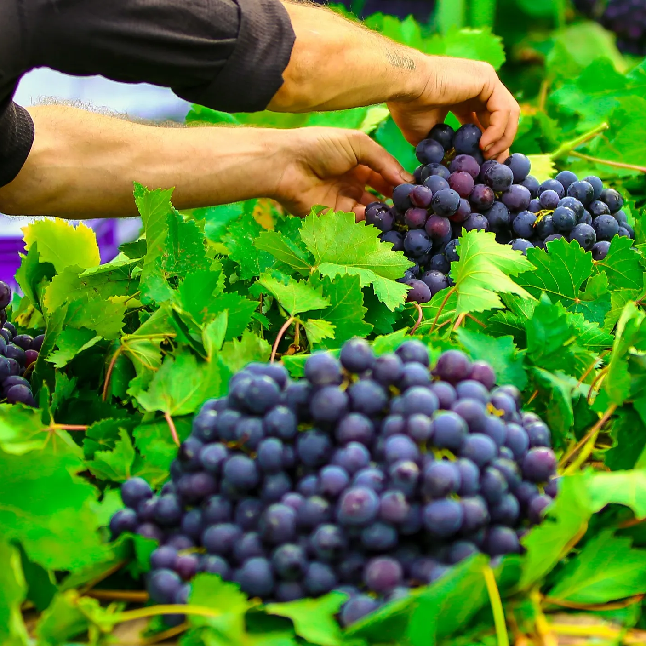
Q1. If you measured the bunch of purple grapes at x=346, y=480 with a tape, what would you get along its longest side in centimeters?
A1. ~31.7 cm

